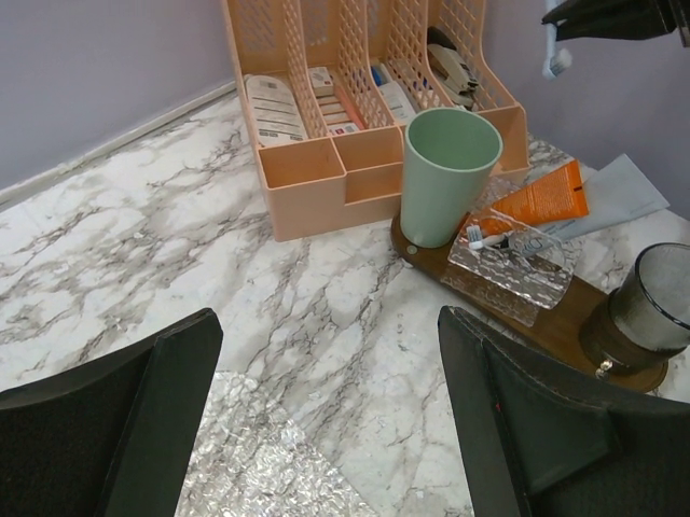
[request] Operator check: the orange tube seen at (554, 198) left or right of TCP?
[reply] right
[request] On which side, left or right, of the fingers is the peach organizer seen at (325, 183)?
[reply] left
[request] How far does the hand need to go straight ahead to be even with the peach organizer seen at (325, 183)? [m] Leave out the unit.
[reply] 0.261
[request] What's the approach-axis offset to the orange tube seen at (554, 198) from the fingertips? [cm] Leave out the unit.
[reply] 18.3
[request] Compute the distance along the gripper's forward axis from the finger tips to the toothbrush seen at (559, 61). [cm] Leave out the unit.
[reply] 19.9
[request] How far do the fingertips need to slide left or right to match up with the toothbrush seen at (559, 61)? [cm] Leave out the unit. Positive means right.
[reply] +14.9
